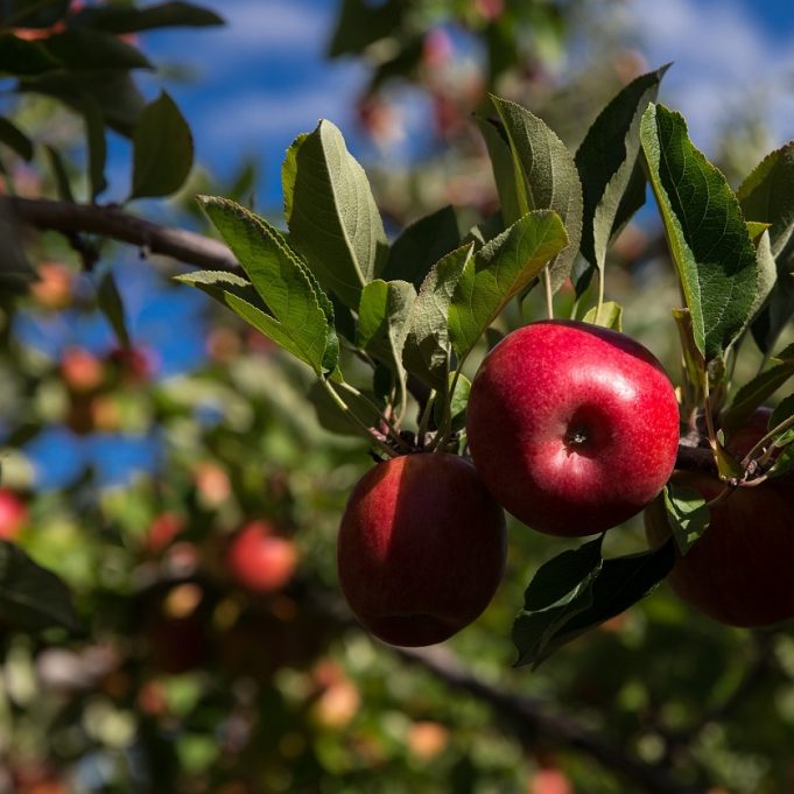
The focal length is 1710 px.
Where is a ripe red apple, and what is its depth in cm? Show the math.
Location: (573, 427)
Endpoints: (503, 341), (639, 510)
Size in the image = √((639 - 503)² + (510 - 341)²) = 217 px
Actual size ≈ 7.4 cm
Depth = focal length × actual size / size in the image = 1710 × 7.4 / 217 = 58.3 cm
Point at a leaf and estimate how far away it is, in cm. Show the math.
Location: (701, 233)
Endpoints: (660, 106), (735, 338)
Size in the image = √((735 - 660)² + (338 - 106)²) = 244 px
Actual size ≈ 8.5 cm
Depth = focal length × actual size / size in the image = 1710 × 8.5 / 244 = 59.6 cm
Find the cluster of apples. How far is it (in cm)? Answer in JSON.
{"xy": [568, 482], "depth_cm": 57.4}
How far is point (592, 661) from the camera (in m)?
1.331
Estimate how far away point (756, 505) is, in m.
0.647
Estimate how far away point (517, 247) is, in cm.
57.7
